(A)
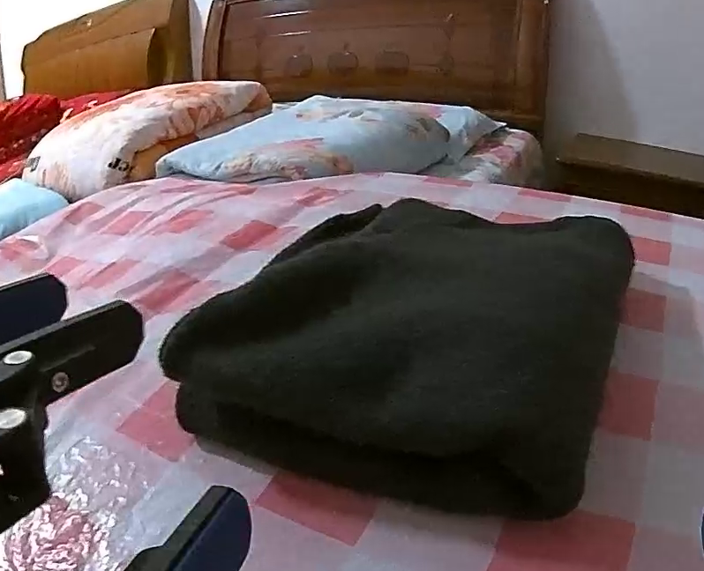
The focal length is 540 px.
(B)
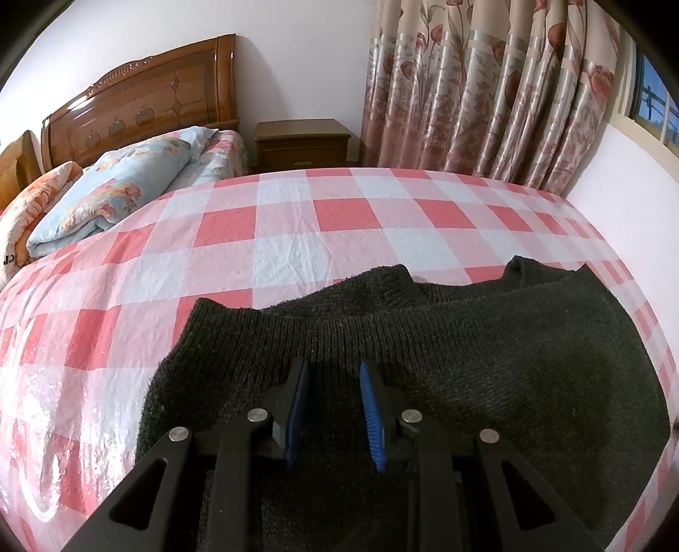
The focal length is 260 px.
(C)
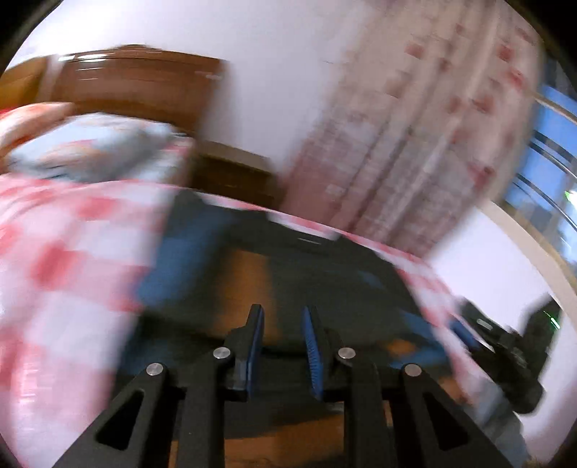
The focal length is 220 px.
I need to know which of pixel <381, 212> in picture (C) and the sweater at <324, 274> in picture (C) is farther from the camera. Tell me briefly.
pixel <381, 212> in picture (C)
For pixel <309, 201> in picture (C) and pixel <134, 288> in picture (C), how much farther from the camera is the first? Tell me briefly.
108.1 centimetres, approximately.
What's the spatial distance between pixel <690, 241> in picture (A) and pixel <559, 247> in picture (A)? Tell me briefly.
23.8 centimetres or so.
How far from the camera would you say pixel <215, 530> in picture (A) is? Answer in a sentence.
The camera is 9.9 centimetres from pixel <215, 530> in picture (A).
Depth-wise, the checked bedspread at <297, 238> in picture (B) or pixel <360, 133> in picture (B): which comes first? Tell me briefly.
the checked bedspread at <297, 238> in picture (B)
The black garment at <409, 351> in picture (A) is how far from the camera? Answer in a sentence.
I'd say 23.3 centimetres.
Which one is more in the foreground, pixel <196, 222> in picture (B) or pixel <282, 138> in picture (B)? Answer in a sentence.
Pixel <196, 222> in picture (B) is in front.
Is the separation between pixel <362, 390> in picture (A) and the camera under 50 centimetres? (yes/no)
yes
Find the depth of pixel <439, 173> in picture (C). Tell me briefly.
Estimated at 49.4 centimetres.
